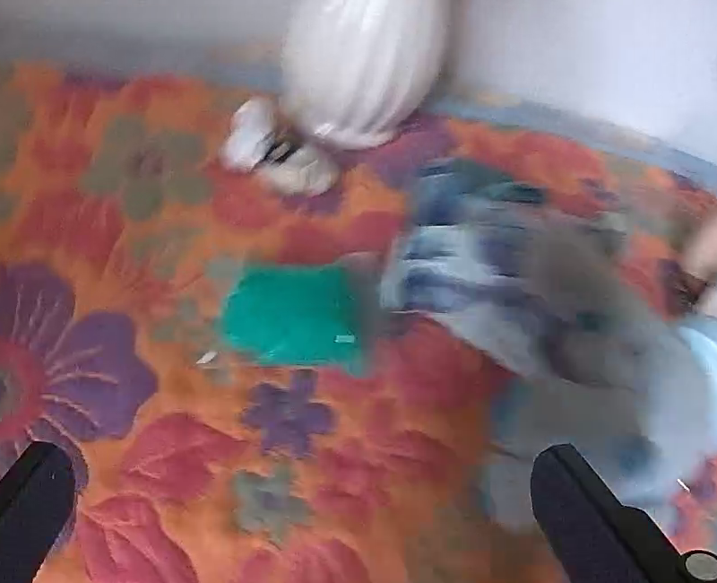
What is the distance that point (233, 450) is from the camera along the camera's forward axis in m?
0.180

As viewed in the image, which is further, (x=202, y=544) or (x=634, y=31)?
(x=634, y=31)

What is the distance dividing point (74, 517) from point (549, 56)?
0.482 metres

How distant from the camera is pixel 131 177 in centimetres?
24.7

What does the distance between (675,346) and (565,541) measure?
5.55 inches

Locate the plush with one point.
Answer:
(565,336)

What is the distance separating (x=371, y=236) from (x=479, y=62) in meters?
0.254

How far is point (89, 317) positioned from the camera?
7.60 inches

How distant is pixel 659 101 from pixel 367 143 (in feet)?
1.234

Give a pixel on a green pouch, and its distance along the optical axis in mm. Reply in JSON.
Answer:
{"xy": [296, 318], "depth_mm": 194}

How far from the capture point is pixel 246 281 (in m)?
0.195

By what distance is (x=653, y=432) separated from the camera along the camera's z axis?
16.2 centimetres

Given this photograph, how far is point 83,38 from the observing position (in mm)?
321

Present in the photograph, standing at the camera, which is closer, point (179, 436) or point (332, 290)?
point (179, 436)

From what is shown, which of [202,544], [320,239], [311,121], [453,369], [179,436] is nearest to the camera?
[202,544]

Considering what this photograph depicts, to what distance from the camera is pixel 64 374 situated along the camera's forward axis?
0.175 meters

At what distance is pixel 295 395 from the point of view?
0.664 feet

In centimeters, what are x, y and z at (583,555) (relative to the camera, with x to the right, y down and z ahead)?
(4.0, 4.5, 8.2)

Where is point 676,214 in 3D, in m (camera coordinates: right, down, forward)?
(0.268, -0.063, 0.406)
